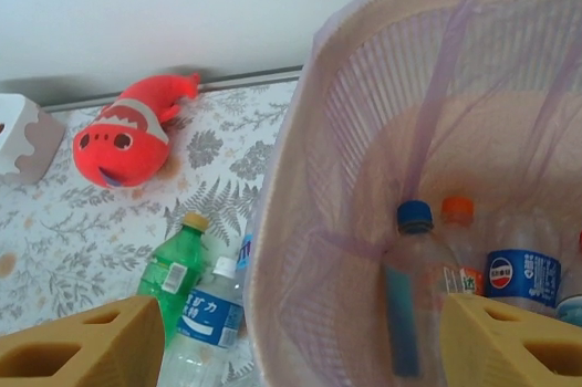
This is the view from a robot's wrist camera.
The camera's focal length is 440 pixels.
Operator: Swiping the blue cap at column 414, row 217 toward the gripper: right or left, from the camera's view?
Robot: left
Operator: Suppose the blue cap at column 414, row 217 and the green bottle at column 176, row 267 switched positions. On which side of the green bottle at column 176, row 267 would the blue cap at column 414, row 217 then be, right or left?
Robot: left
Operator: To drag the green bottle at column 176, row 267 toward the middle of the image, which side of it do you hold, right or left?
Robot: right
